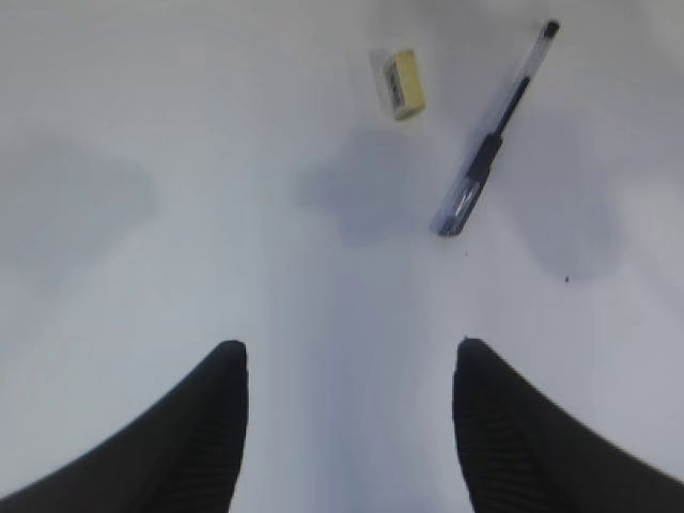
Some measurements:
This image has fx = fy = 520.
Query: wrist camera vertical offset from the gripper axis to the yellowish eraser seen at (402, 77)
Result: up: 0.052 m
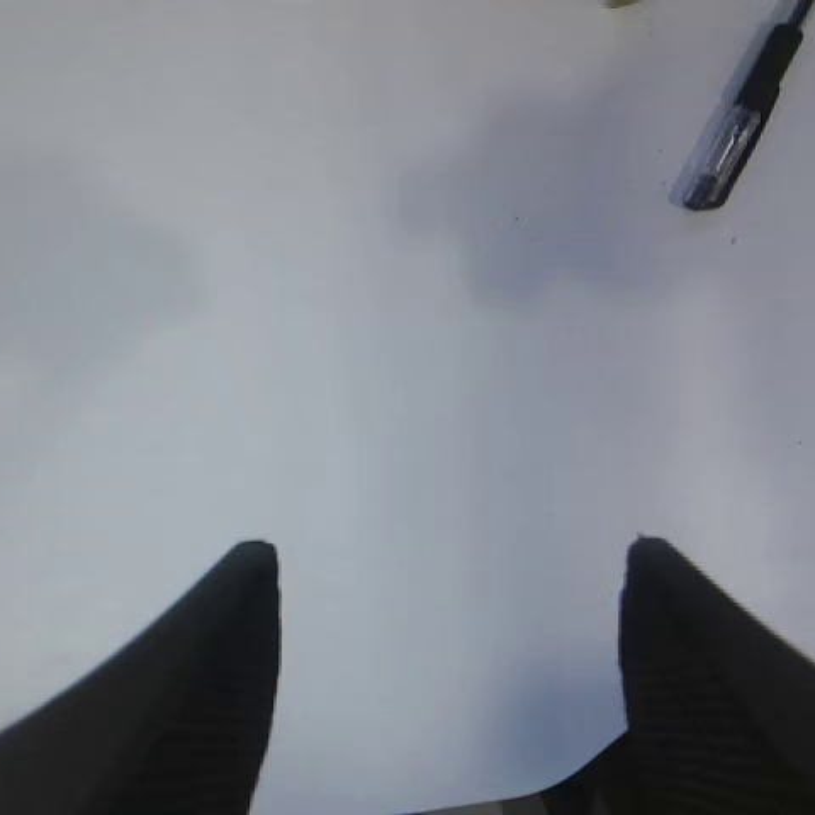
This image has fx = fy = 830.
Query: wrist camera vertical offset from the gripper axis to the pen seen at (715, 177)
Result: up: 0.035 m
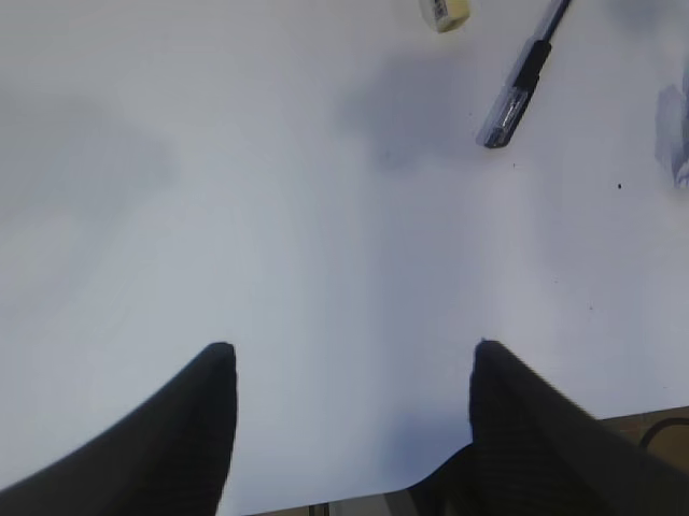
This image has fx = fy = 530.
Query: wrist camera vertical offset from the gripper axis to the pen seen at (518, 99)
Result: up: 0.039 m
